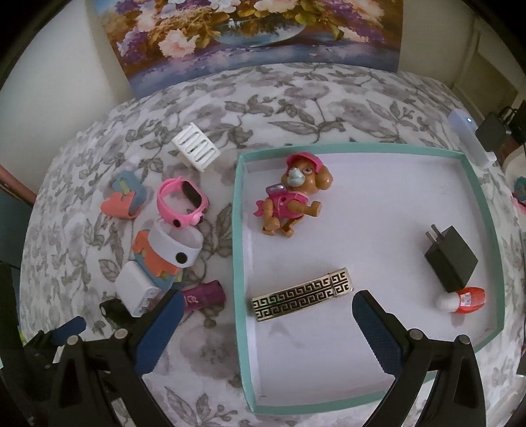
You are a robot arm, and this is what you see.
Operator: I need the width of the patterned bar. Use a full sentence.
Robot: Edge to edge, the patterned bar spans 1.9 cm.
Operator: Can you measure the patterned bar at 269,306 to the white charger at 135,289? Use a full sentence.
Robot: The straight-line distance between the patterned bar at 269,306 and the white charger at 135,289 is 12.9 cm.
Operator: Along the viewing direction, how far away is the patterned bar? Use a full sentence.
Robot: In camera coordinates, the patterned bar has a depth of 15.0 cm.
